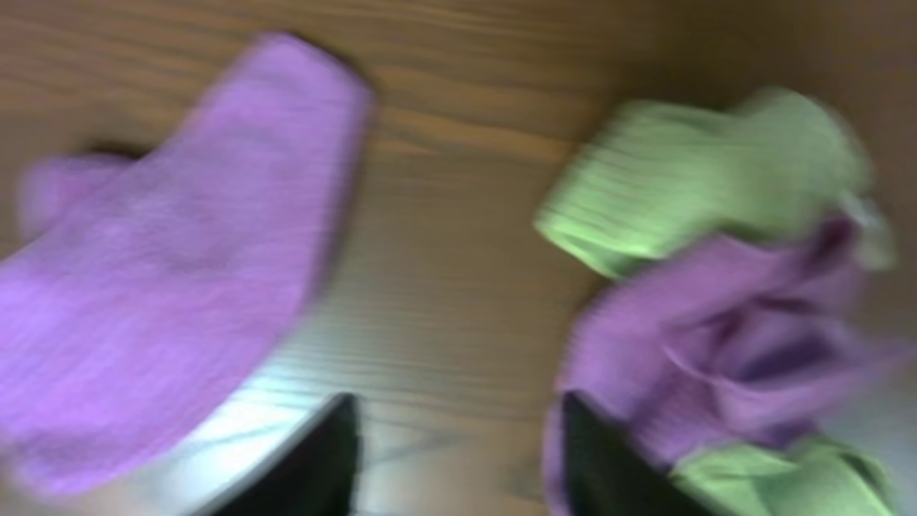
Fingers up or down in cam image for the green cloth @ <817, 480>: down
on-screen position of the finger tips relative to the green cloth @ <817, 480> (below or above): above
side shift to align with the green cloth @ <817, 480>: 21.9 cm right
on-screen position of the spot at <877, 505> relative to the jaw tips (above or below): below
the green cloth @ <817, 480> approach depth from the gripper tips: 12.7 cm
